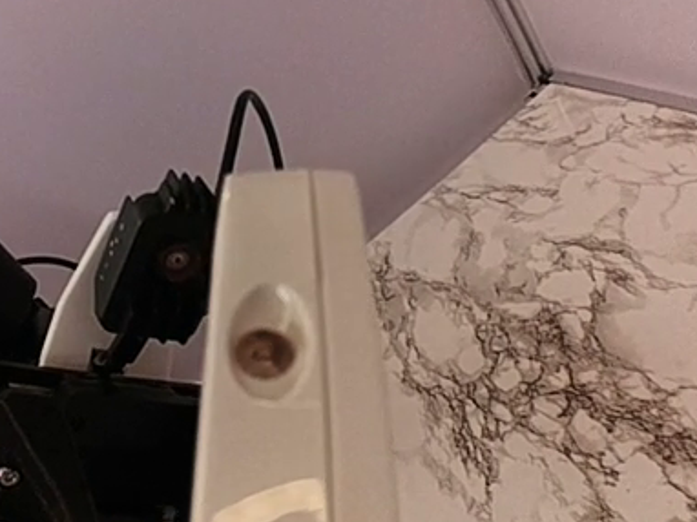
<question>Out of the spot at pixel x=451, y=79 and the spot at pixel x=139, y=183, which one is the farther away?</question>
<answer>the spot at pixel x=451, y=79</answer>
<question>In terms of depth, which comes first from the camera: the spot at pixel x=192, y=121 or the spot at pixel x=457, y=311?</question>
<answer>the spot at pixel x=457, y=311</answer>
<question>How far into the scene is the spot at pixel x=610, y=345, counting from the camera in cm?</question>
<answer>46 centimetres</answer>
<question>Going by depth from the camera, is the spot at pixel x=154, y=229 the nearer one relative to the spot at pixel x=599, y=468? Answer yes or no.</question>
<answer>yes</answer>
